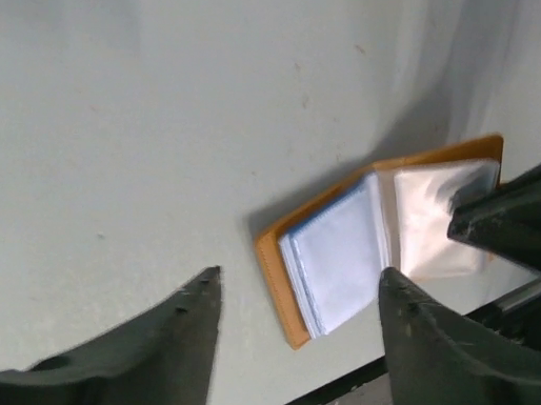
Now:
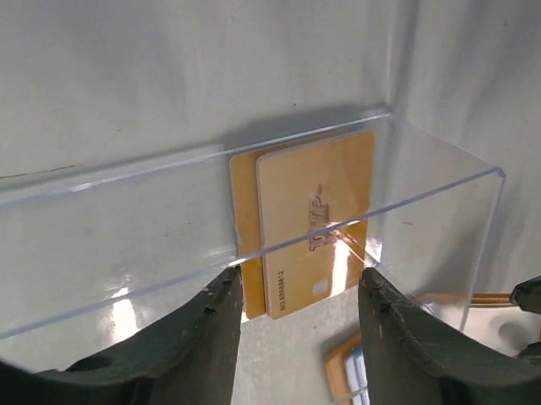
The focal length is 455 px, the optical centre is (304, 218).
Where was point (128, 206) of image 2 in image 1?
out of view
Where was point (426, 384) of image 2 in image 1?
on the gripper
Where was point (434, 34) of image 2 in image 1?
out of view
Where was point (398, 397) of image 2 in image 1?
on the gripper
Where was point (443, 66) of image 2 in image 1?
out of view
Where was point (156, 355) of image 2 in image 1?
on the gripper
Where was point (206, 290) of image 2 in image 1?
on the gripper
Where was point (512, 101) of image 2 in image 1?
out of view
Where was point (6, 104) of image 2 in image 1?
out of view
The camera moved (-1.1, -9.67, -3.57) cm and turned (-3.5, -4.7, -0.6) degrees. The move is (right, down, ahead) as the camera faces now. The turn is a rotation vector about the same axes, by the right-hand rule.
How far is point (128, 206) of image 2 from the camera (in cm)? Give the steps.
Match in image 1: out of view, so can't triangulate
Depth by eye ≈ 16.3 cm
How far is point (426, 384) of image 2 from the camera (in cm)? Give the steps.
Match in image 1: it moves with the camera, so can't triangulate
Depth by eye ≈ 6.8 cm
